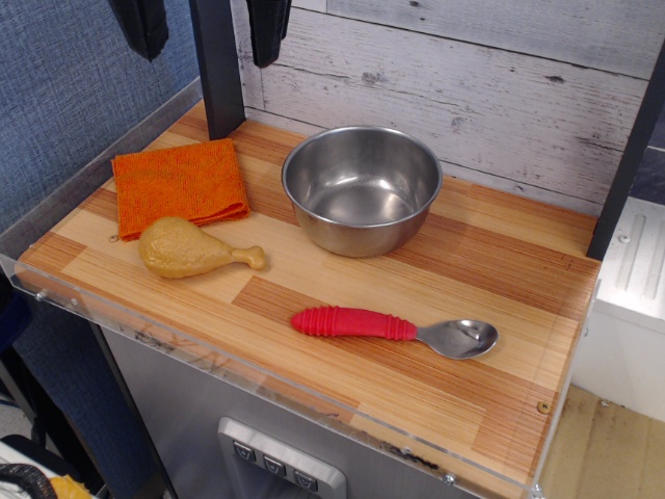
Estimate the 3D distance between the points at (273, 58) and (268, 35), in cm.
1.3
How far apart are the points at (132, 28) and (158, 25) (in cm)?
2.1
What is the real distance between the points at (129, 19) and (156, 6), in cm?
2.2
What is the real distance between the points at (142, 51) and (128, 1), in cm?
2.5
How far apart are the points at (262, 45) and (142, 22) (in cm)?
5.3
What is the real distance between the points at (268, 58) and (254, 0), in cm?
2.9
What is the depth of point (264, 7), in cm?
26.6
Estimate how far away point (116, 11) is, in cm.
27.4
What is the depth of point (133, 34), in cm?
28.3
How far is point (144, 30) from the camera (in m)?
0.28
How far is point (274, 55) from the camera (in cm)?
28.7
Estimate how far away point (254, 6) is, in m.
0.27
